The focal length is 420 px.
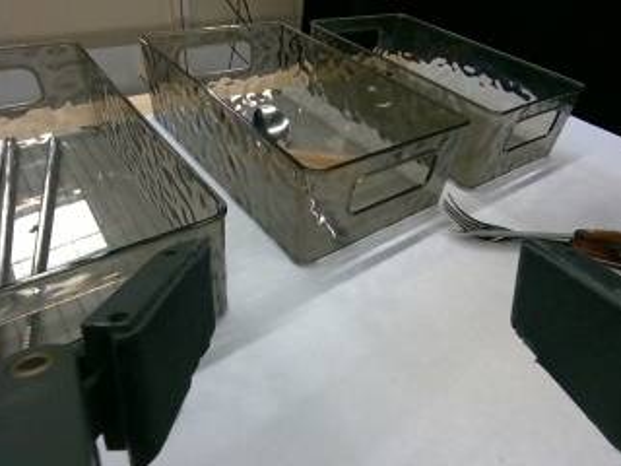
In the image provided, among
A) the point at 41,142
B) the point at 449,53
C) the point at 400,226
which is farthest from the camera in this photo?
the point at 449,53

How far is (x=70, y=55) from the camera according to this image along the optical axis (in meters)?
0.35

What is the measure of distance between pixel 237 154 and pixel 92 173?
0.13 meters

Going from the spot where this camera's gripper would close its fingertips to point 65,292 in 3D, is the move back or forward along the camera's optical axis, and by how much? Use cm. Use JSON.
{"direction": "forward", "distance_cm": 6.0}

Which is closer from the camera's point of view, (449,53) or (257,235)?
(257,235)

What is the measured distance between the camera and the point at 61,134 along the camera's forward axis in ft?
1.25

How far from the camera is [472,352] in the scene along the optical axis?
0.799 ft

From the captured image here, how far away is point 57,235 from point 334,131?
0.875ft

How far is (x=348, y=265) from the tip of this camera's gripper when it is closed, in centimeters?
17.9

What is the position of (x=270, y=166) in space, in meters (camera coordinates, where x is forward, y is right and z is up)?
(0.267, -0.025, 0.042)

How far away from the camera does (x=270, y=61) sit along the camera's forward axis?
0.48 meters

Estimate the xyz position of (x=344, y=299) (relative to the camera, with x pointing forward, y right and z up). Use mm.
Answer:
(266, 22, -42)

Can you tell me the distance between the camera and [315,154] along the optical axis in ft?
1.29

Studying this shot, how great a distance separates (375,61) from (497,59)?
15.8 cm

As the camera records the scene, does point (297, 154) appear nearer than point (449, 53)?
Yes

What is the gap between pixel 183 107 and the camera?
35.4cm

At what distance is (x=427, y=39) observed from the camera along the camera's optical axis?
52.5 centimetres

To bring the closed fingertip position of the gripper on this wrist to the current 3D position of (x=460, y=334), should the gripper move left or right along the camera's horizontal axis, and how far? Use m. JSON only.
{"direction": "right", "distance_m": 0.076}

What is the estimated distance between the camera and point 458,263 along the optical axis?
30.1cm

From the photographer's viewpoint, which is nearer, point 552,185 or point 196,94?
point 196,94

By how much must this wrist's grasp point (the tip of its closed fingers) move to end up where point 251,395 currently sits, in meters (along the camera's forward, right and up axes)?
(0.101, -0.045, -0.074)

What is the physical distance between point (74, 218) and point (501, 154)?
13.67 inches

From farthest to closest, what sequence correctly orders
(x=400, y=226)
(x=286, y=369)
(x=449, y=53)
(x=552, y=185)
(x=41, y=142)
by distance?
(x=449, y=53)
(x=552, y=185)
(x=41, y=142)
(x=400, y=226)
(x=286, y=369)

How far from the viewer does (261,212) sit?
30.2cm

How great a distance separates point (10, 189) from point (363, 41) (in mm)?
425

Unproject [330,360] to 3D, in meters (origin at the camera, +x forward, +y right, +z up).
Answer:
(0.233, 0.012, -0.070)

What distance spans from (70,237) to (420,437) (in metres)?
0.25
